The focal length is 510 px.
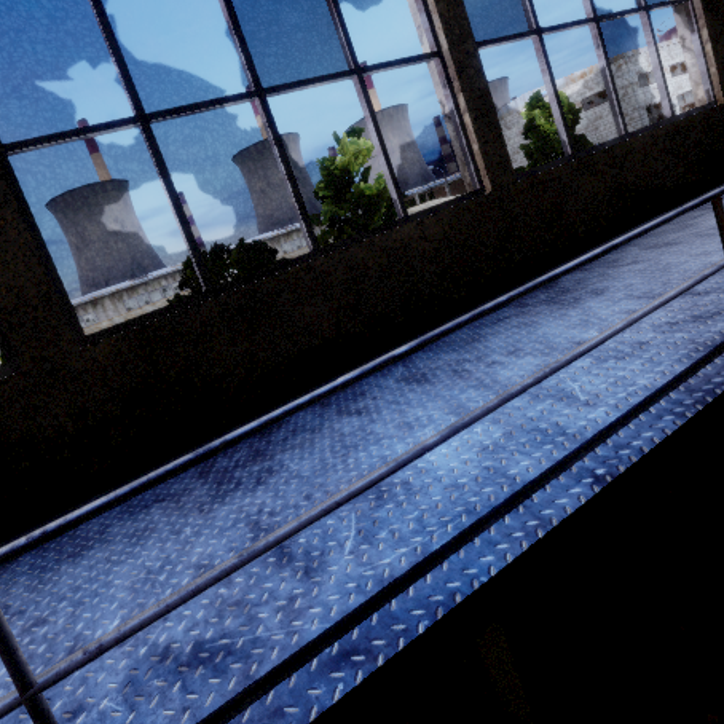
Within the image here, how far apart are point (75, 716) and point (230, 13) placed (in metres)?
4.15

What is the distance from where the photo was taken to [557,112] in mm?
5314

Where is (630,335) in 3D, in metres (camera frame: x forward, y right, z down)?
(2.84, 1.38, -0.15)

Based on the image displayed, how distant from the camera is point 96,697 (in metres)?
1.48

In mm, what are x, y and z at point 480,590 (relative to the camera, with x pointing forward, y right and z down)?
(1460, 309, 608)

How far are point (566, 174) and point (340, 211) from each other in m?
19.9

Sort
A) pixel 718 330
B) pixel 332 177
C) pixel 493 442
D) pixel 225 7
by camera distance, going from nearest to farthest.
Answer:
pixel 493 442
pixel 718 330
pixel 225 7
pixel 332 177

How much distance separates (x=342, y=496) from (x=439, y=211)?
148 inches

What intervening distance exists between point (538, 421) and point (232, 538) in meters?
1.36

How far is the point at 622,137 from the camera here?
229 inches

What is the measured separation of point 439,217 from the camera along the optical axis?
4485 mm

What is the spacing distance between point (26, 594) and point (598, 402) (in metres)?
2.62

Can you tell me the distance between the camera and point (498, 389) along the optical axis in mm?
2713

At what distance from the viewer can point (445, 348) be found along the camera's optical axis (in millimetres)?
3761

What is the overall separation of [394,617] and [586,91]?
53293 mm

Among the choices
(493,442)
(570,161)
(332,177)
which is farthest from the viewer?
(332,177)

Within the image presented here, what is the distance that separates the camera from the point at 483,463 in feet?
6.77

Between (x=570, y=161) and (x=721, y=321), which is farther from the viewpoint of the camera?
(x=570, y=161)

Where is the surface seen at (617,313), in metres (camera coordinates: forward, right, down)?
(3.25, 1.52, -0.31)

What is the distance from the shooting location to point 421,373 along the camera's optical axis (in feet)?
11.1

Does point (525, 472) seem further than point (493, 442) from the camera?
No

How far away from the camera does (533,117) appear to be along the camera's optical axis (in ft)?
99.3

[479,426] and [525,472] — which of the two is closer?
[525,472]
